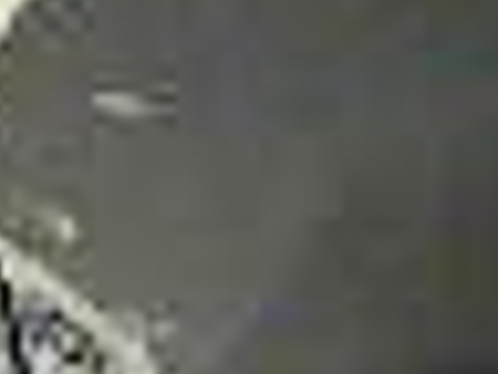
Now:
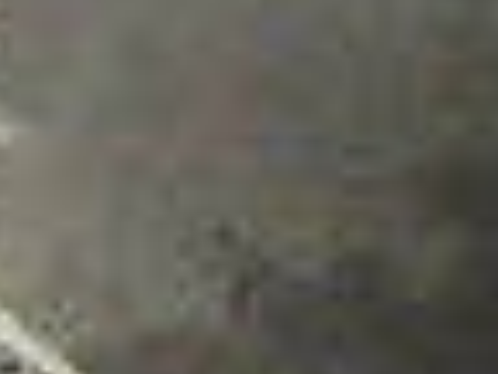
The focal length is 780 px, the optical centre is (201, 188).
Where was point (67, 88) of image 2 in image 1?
[181, 276]
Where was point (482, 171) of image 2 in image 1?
out of view
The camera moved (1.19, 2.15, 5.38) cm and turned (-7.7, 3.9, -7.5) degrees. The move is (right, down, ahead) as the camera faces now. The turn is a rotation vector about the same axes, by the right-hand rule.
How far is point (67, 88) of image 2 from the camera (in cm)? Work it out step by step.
In image 1: (181, 276)
Lens distortion: small
Without the rotation = (181, 276) rotated by (7.7, -3.9, 7.5) degrees = (124, 164)
Shift in y = 164 - 88 = 76 px
Pixels from centre = 164 - 188 = -24 px
Depth = (focal length * move down - pixels from centre * move ahead) / shift = (780 * 2.15 - (-24) * 5.38) / 76 = (1677 - (-129.12)) / 76 = 1806.12 / 76 = 23.8 cm
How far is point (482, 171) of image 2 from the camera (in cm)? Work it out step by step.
In image 1: out of view, so can't triangulate
Estimated depth: about 16.6 cm
